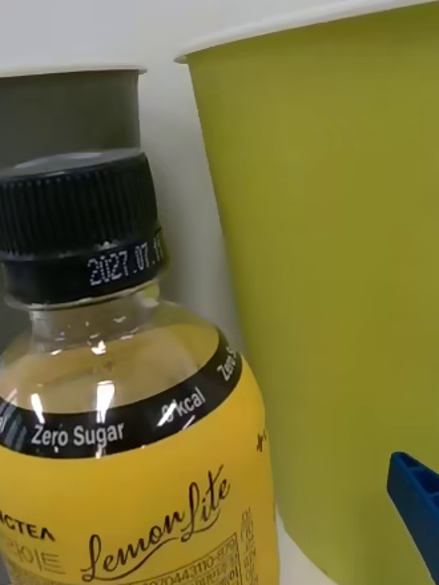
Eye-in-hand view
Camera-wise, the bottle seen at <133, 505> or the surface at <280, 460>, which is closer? bottle seen at <133, 505>
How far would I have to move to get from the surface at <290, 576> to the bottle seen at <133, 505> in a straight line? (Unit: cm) 19.4
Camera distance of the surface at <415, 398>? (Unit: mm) 168
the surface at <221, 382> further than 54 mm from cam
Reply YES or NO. YES
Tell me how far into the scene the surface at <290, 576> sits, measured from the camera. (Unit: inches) 9.6
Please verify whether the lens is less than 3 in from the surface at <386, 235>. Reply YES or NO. NO
